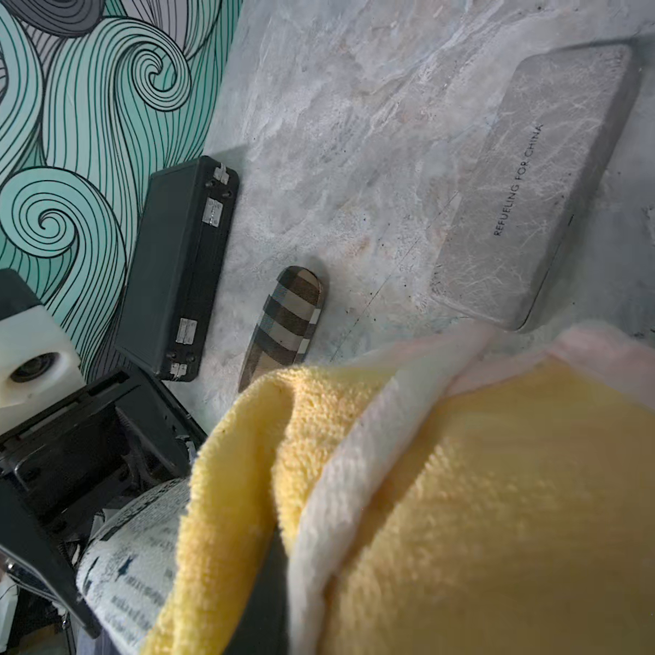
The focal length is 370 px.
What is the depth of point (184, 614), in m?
0.070
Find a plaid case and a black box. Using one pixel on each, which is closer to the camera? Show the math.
Plaid case: pixel (287, 323), depth ≈ 37.1 cm
Black box: pixel (178, 266), depth ≈ 51.3 cm
Depths: 37.1 < 51.3
Answer: plaid case
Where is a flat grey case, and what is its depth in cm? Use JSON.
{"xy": [538, 181], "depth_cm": 22.8}
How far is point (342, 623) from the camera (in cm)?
6.4
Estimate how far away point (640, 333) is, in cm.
20.6
